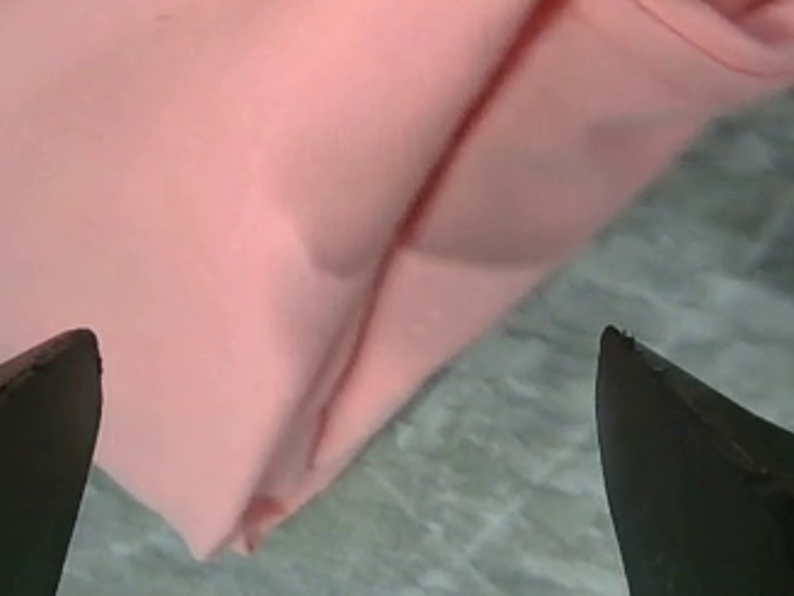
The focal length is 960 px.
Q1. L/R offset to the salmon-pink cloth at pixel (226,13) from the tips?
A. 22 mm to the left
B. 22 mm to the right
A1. A. 22 mm to the left

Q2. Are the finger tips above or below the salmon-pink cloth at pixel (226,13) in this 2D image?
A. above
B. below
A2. B. below

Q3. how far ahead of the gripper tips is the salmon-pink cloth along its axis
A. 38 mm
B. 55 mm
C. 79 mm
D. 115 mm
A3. B. 55 mm

